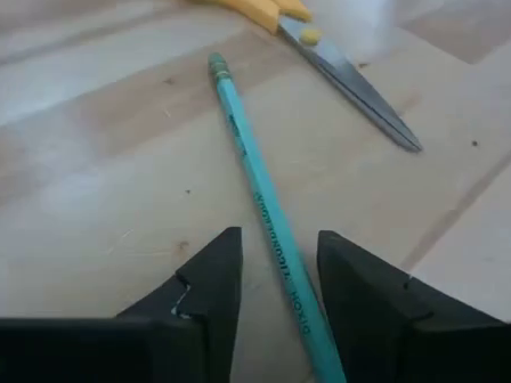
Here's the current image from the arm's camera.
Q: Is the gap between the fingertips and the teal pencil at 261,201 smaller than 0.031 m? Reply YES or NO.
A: YES
